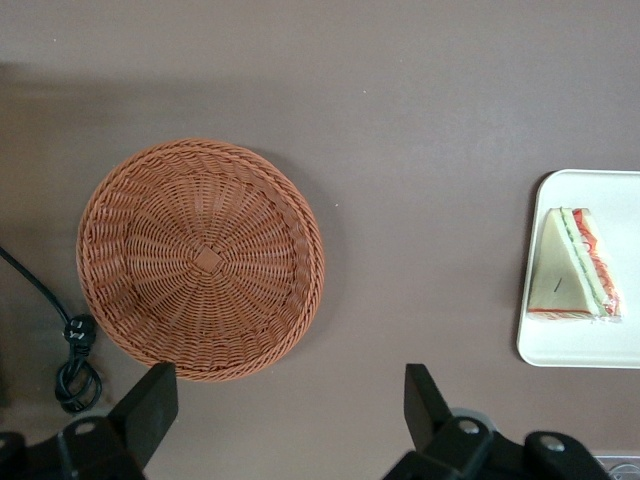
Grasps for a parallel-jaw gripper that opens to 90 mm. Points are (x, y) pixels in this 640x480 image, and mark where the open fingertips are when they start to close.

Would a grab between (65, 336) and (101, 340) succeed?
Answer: Yes

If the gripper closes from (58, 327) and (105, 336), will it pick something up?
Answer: Yes

